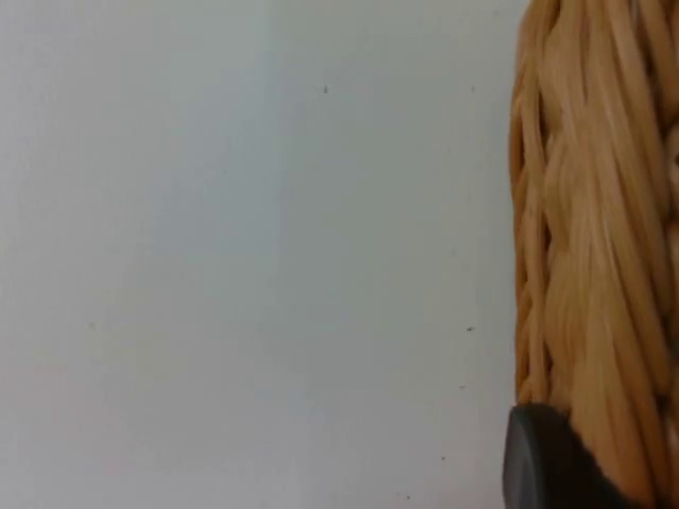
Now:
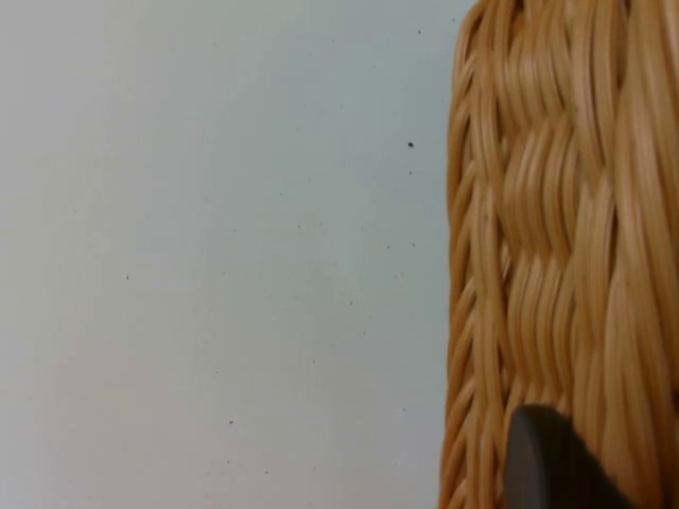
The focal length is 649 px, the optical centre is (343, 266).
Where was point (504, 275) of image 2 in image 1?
moved
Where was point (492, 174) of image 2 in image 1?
moved
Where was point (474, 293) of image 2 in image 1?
moved
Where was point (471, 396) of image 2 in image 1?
moved
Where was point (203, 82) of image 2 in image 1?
out of view
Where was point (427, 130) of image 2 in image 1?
out of view
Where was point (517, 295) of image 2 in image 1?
moved
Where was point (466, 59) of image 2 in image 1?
moved
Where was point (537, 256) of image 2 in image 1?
moved
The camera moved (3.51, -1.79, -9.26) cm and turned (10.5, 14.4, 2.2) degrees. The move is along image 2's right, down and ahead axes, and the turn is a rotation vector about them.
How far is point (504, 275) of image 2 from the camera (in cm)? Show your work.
Same point in image 1: it moved, so can't triangulate
Estimated depth ≈ 10.6 cm
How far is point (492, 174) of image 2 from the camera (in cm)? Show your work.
Same point in image 1: it moved, so can't triangulate
Estimated depth ≈ 10.7 cm
